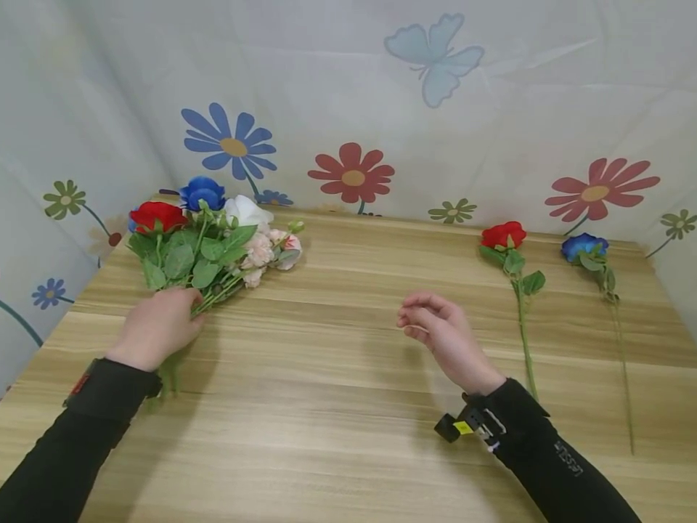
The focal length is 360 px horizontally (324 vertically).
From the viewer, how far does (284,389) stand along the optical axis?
496mm

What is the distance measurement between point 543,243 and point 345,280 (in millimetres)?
429

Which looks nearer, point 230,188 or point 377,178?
point 377,178

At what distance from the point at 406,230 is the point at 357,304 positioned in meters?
0.207

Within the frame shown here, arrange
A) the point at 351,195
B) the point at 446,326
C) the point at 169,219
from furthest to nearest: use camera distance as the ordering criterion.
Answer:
the point at 351,195 → the point at 169,219 → the point at 446,326

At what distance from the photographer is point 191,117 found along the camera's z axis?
0.582 meters

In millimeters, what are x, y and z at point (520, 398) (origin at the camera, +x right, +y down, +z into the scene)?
(176, 155, 354)

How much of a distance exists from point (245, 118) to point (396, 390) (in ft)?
1.665

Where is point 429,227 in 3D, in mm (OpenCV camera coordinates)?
(163, -76, 708)

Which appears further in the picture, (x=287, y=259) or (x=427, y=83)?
(x=287, y=259)

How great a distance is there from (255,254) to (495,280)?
1.365ft

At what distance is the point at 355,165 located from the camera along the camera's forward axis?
0.606 metres

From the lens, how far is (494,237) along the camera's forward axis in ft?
2.139

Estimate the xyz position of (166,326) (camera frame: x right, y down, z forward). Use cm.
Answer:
(-20.6, 8.2, 41.7)

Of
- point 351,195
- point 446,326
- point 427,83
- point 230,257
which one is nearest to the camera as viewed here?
point 446,326

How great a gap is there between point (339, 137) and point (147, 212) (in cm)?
34.0

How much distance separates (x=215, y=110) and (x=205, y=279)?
11.35 inches

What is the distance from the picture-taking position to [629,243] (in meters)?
0.699

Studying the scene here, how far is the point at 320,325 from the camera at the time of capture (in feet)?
1.846

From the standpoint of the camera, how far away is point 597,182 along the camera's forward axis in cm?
57.4

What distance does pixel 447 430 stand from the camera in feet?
1.315

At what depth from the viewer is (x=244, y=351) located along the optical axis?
53.0 cm

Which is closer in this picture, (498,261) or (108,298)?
(108,298)
